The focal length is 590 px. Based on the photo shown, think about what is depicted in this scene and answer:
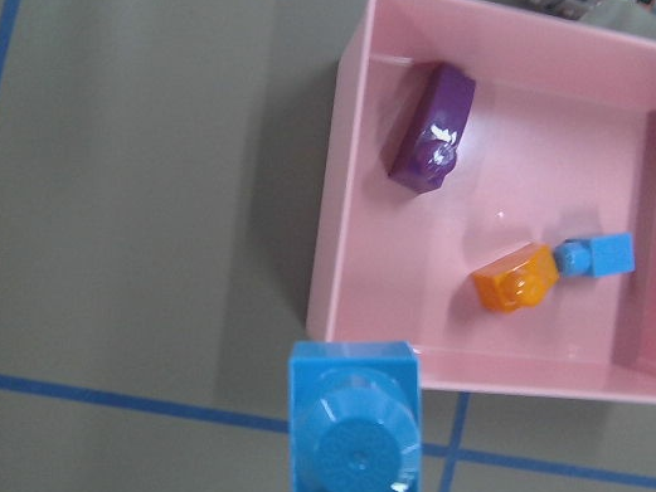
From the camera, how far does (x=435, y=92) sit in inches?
17.00

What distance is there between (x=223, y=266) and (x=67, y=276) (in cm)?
11.0

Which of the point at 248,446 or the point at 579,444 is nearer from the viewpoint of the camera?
the point at 248,446

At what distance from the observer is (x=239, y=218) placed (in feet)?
1.453

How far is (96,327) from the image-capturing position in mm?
418

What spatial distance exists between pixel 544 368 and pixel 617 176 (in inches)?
7.17

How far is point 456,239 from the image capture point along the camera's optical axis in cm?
48.7

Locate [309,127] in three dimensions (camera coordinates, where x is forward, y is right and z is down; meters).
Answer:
(0.455, -0.015, -0.092)

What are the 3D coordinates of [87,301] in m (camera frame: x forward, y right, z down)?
(0.416, -0.173, 0.040)

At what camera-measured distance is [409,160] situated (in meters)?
0.428

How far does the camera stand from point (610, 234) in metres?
0.518

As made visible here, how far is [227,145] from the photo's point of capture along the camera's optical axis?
0.442 meters

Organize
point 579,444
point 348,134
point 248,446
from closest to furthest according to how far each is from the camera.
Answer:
1. point 348,134
2. point 248,446
3. point 579,444

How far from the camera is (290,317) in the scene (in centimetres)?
45.2

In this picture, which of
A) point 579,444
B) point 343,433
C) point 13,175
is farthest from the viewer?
point 579,444

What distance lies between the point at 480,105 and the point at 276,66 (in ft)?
0.553

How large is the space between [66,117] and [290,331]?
22.6 cm

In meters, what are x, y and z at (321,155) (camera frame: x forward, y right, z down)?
(0.458, -0.005, -0.071)

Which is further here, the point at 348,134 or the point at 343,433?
the point at 348,134

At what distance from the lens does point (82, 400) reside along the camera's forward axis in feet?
1.362

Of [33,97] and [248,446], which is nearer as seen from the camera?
[33,97]

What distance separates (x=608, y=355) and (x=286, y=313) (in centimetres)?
28.5

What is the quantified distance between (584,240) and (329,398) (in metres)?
0.396
